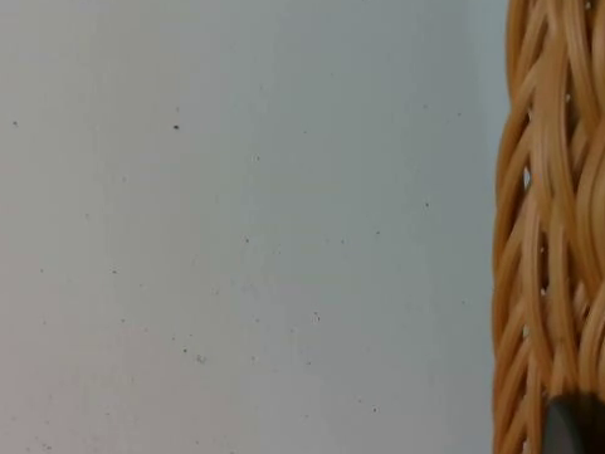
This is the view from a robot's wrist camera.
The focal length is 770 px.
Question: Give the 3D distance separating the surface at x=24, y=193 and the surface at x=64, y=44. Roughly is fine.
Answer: It comes to 51 mm.

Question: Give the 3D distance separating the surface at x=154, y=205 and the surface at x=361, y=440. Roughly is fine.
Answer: It comes to 119 mm.

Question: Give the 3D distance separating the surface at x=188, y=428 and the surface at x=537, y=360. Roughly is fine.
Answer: It comes to 175 mm.

